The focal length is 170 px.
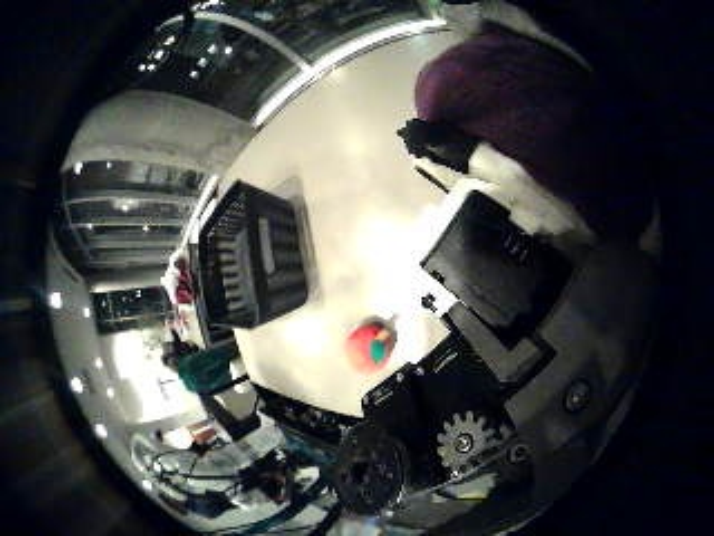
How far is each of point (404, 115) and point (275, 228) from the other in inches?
13.43

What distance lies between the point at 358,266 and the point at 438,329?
17.5 centimetres

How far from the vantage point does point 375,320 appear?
293 mm

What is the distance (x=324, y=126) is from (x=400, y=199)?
284 millimetres

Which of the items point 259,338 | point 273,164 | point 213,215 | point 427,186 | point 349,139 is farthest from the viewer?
point 259,338

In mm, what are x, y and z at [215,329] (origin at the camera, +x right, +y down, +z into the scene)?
(-2085, 973, 1938)

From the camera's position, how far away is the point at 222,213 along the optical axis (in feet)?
1.18

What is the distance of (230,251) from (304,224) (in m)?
0.36

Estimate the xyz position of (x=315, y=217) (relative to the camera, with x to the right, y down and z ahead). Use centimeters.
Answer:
(-8.5, -10.1, 35.0)

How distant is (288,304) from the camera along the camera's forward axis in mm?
309

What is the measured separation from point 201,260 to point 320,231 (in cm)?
43.1

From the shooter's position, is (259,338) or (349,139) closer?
(349,139)

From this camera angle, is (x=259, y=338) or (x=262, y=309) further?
(x=259, y=338)

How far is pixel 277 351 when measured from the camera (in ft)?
1.45

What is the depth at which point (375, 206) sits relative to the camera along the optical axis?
0.938ft

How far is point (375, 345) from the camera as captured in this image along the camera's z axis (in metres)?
0.23

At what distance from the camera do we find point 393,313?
0.28m

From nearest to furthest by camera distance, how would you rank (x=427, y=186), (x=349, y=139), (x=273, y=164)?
(x=427, y=186), (x=349, y=139), (x=273, y=164)

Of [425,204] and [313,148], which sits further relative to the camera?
[313,148]

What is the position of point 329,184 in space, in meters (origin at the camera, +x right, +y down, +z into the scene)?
(-0.054, -0.169, 0.331)

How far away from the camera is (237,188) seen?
0.958 feet

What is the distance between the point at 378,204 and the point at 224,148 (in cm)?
149.5

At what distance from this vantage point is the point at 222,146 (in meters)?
0.90
